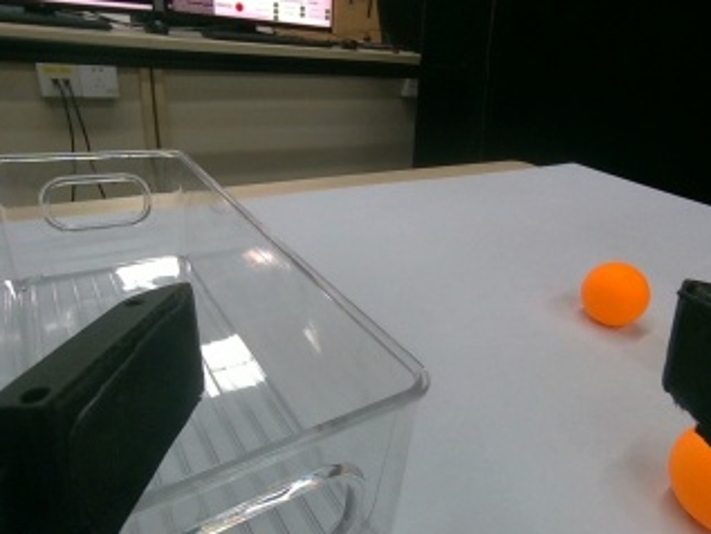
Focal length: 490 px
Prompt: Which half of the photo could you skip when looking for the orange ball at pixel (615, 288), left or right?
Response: left

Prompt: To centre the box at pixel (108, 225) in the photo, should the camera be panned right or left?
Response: left

